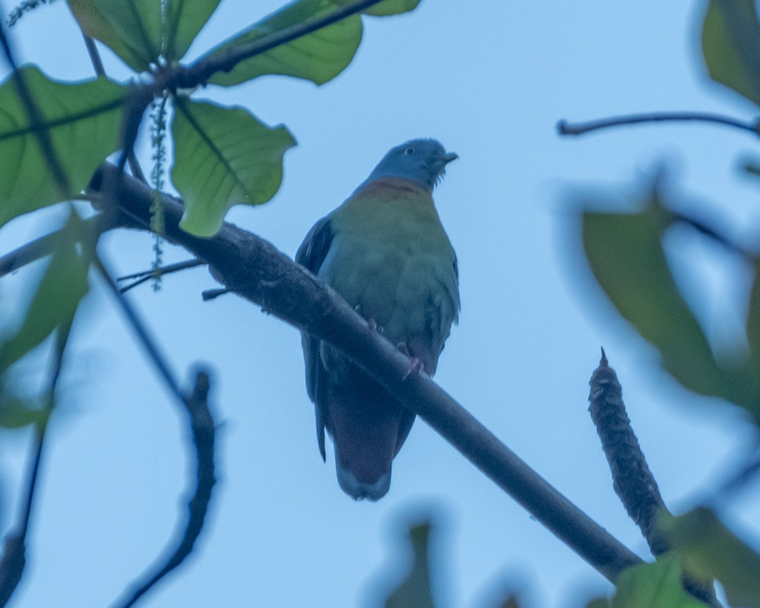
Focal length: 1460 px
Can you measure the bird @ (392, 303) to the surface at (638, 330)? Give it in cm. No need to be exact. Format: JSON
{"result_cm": 76}
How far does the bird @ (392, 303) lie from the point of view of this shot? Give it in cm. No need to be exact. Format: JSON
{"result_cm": 136}
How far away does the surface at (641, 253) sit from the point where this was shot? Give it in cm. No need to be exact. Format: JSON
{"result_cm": 60}
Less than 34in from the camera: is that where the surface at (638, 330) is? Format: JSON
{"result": true}
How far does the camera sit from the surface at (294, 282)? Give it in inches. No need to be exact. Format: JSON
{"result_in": 38}
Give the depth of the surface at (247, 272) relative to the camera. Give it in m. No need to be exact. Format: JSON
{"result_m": 0.96}
